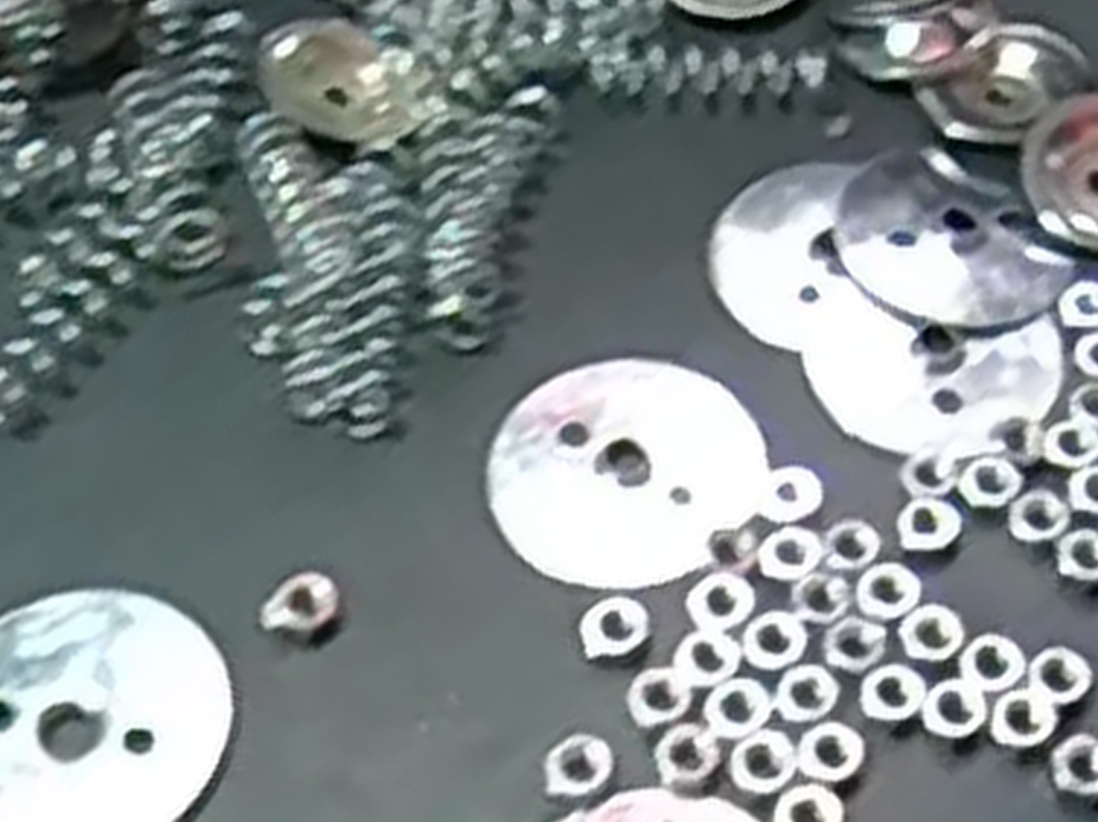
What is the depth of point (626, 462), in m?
0.356
